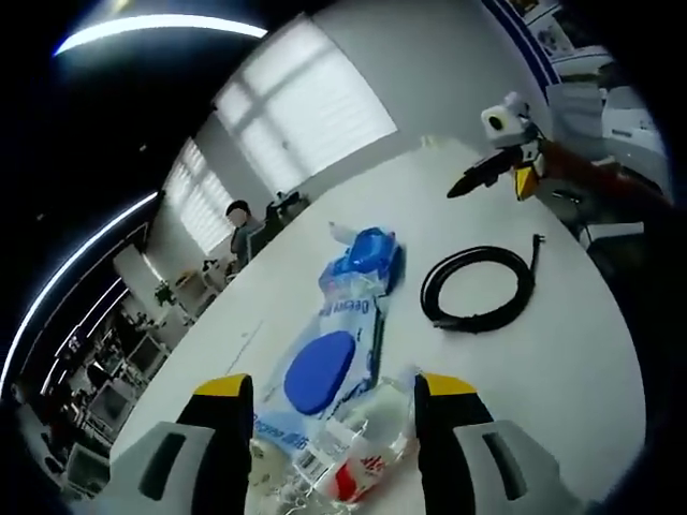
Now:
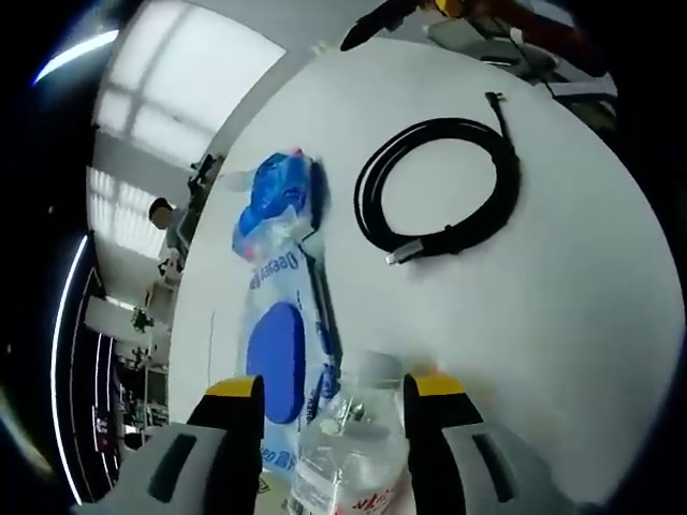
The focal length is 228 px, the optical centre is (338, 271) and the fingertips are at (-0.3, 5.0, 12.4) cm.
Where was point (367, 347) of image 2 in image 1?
[398, 372]
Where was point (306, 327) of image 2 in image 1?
[357, 353]
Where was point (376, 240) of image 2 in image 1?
[427, 312]
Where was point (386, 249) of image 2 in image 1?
[432, 318]
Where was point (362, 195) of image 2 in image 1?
[429, 282]
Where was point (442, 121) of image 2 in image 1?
[496, 249]
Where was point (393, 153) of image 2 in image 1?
[458, 262]
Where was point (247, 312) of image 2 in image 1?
[307, 331]
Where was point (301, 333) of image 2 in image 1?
[350, 356]
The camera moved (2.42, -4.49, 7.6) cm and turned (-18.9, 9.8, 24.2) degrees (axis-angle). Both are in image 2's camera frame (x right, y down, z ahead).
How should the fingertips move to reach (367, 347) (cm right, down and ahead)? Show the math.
Same point in image 1: (398, 372)
Lens distortion: too large to triangulate
Depth by eye: about 15.1 cm
Right of the camera: about 2.0 cm
Down from the camera: about 5.3 cm
Offset = (right, down, depth) - fingertips = (2.0, 5.3, 15.1) - (-0.3, 5.0, 12.4) = (2.3, 0.3, 2.7) cm
Would the fingertips close on that exact spot? no
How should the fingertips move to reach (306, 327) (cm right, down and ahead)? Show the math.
Same point in image 1: (357, 353)
Lens distortion: small
Corrected for the turn = (357, 353) rotated by (18.9, -9.8, -24.2) degrees = (334, 270)
Disparity in y = 270 - 327 = -57 px
Pixels from centre = 270 - 271 = -1 px
Depth = (focal length * move down - pixels from centre * move ahead) / disparity = (228 * (-4.49) - (-1) * 7.6) / (-57) = (-1023.72 - (-7.6)) / (-57) = -1016.12 / (-57) = 17.8 cm
Right of the camera: about -2.6 cm
Down from the camera: about 4.5 cm
Offset = (right, down, depth) - fingertips = (-2.6, 4.5, 17.8) - (-0.3, 5.0, 12.4) = (-2.3, -0.5, 5.4) cm
Would the fingertips close on that exact spot? no
